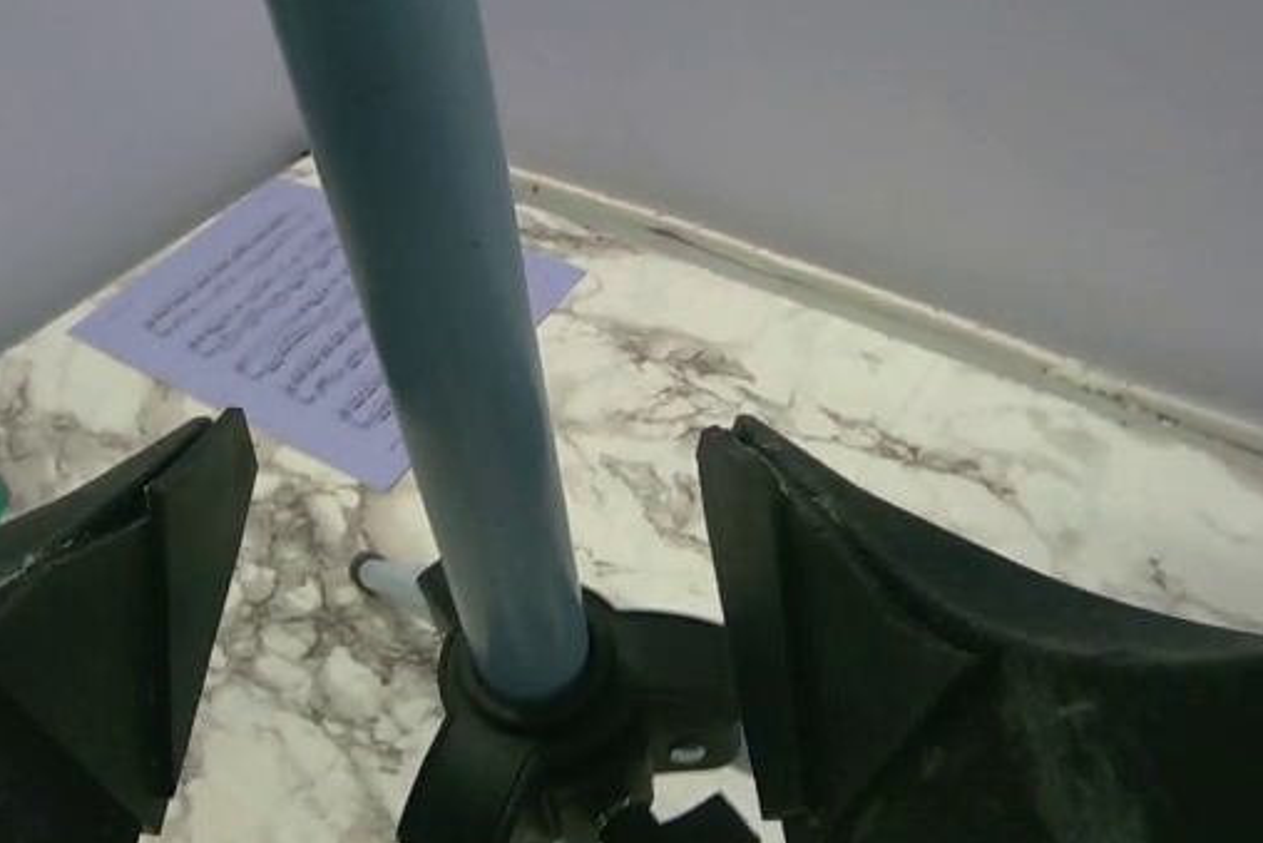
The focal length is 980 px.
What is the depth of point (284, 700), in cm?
44.0
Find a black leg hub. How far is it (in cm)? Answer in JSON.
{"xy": [518, 782], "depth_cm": 14.7}
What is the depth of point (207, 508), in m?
0.134
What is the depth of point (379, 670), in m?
0.444
